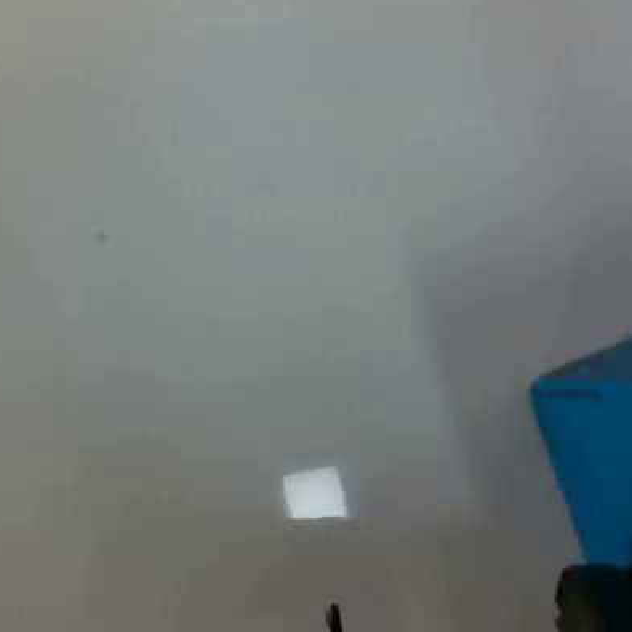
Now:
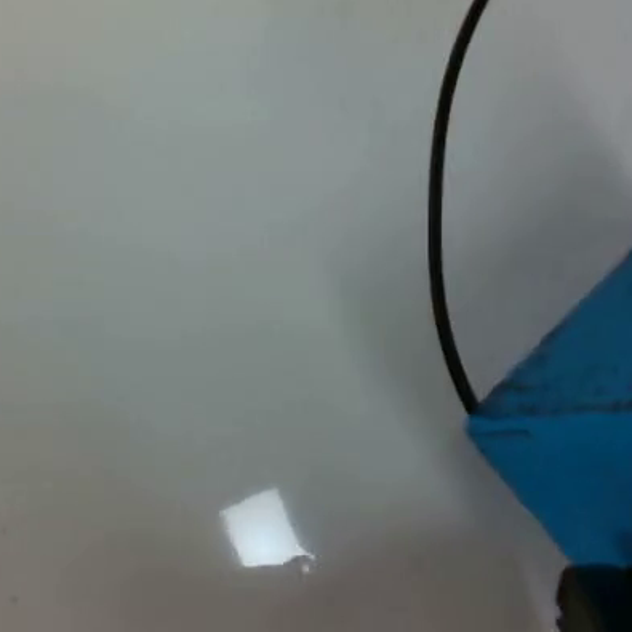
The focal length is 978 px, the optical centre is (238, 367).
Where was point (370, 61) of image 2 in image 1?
out of view
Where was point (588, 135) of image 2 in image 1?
out of view
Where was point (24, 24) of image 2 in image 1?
out of view
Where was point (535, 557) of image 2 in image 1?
out of view
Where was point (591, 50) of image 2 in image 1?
out of view
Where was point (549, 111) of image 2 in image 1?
out of view
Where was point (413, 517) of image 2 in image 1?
out of view
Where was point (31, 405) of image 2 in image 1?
[617, 235]
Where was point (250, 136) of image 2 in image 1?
out of view
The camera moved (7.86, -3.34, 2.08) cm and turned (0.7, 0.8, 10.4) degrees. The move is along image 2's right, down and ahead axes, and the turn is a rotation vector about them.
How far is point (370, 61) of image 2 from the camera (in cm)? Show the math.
In image 1: out of view, so can't triangulate
Estimated depth ≈ 14.8 cm
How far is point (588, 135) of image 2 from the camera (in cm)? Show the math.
In image 1: out of view, so can't triangulate
Estimated depth ≈ 15.6 cm
